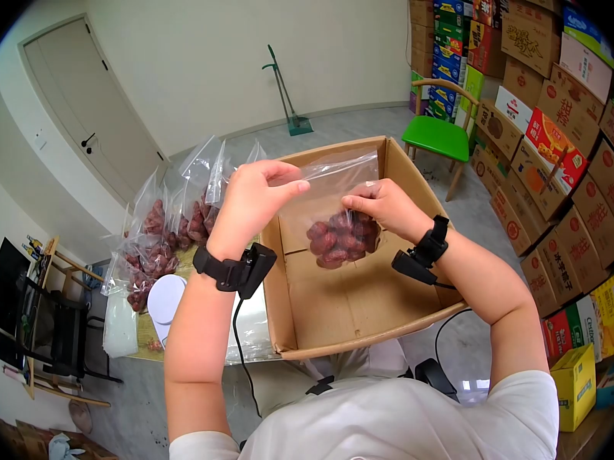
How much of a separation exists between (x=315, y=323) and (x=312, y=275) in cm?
10.5

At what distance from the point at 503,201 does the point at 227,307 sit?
172.5 cm

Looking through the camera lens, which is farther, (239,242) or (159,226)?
(159,226)

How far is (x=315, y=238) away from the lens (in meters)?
0.354

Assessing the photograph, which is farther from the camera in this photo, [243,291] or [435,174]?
[435,174]

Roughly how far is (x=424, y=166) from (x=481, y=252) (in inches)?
65.83

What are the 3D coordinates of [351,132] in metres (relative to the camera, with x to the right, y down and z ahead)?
(0.371, -0.823, 1.850)

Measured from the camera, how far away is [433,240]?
27.6 cm

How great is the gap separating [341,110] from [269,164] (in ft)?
7.617

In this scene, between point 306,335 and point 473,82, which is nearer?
point 306,335

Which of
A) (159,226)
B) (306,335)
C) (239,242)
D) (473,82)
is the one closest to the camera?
(239,242)

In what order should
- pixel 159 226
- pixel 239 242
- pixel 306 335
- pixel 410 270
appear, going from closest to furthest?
pixel 239 242 → pixel 410 270 → pixel 306 335 → pixel 159 226

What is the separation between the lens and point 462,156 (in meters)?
1.054

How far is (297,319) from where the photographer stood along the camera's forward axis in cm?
46.4

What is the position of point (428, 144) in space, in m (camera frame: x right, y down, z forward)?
(0.684, -0.489, 1.143)

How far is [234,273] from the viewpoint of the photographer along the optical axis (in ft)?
0.769

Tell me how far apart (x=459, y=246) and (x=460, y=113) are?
191.5cm

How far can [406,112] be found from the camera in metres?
2.110

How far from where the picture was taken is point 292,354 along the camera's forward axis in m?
0.294

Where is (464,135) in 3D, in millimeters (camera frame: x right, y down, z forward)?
(913, -558, 1064)

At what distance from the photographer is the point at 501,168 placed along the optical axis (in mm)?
1183

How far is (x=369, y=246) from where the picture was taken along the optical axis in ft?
1.188

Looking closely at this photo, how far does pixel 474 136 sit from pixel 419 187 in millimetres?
1591
